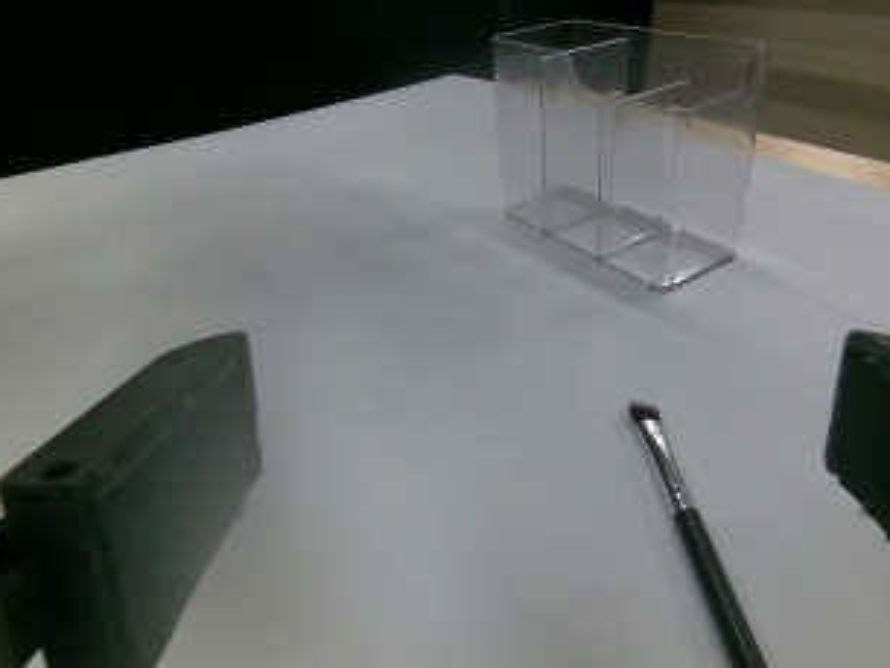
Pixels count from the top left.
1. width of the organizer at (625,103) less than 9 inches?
Yes
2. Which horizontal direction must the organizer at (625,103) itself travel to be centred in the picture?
Left
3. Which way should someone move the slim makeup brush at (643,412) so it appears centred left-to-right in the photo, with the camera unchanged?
Left
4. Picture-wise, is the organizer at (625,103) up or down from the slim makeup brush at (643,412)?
Up
